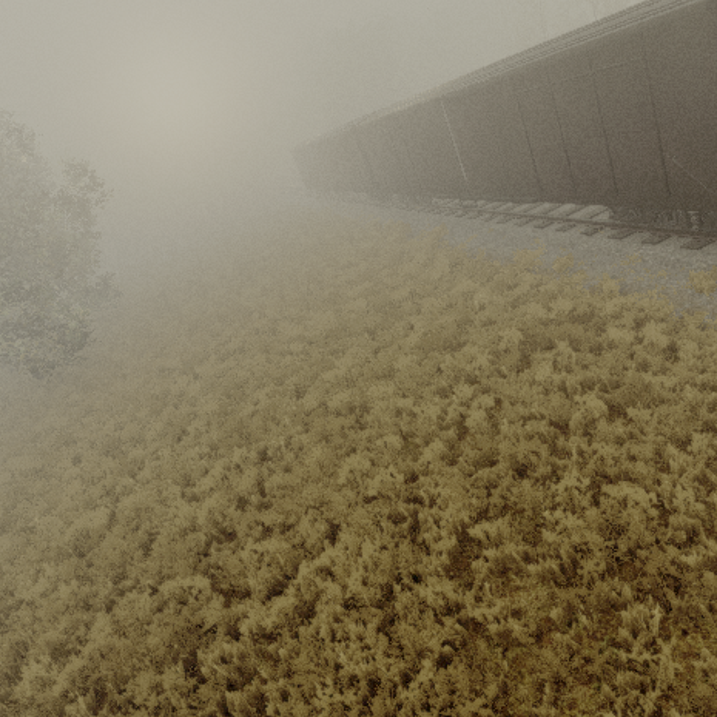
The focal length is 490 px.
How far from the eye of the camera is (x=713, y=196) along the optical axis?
9401 mm

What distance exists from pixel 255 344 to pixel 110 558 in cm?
873

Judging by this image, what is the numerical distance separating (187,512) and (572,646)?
6.99m

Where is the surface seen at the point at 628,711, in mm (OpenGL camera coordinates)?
(2432, -3174, -5008)

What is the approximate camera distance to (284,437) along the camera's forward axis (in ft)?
37.7

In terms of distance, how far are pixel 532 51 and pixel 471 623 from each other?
1325 cm

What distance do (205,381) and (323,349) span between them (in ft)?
14.1

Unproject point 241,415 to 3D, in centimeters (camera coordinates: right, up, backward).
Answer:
(-313, -144, -1305)

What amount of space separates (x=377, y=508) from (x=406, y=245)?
13.9m

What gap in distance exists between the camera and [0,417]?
21171mm

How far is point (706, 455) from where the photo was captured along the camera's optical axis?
22.8 feet

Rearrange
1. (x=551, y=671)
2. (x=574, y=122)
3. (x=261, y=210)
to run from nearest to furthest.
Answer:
1. (x=551, y=671)
2. (x=574, y=122)
3. (x=261, y=210)

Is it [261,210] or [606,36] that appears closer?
[606,36]

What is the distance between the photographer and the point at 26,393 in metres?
24.2

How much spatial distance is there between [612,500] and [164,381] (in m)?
14.4

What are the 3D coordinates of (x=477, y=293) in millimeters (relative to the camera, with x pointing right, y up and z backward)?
(3221, 1846, -13665)

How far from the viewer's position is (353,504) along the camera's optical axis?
8663 mm

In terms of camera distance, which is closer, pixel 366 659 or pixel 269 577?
pixel 366 659

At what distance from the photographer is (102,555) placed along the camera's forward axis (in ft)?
30.9

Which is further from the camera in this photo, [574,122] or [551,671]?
[574,122]

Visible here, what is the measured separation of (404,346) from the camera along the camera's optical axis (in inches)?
491

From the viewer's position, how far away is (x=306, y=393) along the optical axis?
12750mm

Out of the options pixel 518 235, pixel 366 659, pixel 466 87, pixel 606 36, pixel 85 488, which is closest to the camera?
pixel 366 659
